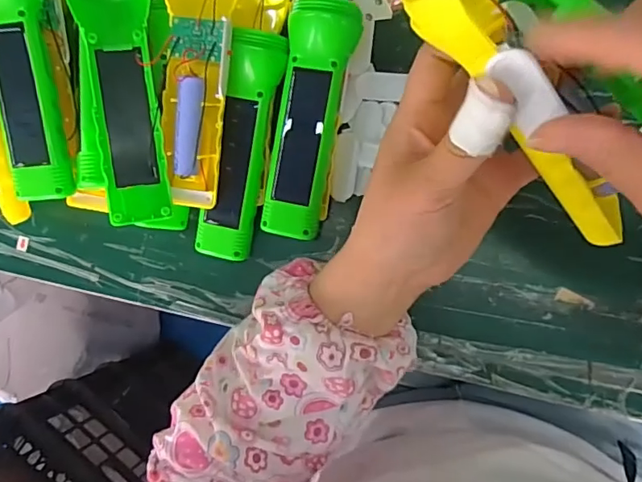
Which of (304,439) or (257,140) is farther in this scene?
(257,140)

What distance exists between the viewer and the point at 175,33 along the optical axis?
0.321 meters

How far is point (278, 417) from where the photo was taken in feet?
1.014

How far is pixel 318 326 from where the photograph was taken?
0.283 meters

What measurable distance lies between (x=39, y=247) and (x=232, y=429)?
0.233m

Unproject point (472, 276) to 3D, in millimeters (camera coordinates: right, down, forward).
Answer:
(111, 26, 387)

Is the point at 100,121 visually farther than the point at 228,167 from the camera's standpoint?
No

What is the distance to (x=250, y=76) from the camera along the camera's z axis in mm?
346

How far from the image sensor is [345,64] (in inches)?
13.87

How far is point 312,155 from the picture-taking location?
350 millimetres

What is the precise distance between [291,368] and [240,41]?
0.706ft

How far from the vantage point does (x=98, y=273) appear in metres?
0.405

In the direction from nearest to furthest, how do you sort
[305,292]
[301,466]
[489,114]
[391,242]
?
[489,114]
[391,242]
[305,292]
[301,466]

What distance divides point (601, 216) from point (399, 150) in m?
0.103

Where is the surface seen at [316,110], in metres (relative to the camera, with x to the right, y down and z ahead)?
(-0.003, -0.089, 0.347)

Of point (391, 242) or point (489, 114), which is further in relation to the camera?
point (391, 242)

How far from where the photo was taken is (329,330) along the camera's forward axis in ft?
0.937

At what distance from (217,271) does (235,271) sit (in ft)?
0.047

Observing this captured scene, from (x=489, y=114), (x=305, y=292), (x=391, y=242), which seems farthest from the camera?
(x=305, y=292)

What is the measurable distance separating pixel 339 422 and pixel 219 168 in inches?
7.31

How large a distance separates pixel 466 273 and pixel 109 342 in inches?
32.54

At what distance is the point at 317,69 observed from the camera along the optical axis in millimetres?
346

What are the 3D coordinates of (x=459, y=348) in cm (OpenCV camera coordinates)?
(10.2, 7.9, 39.0)
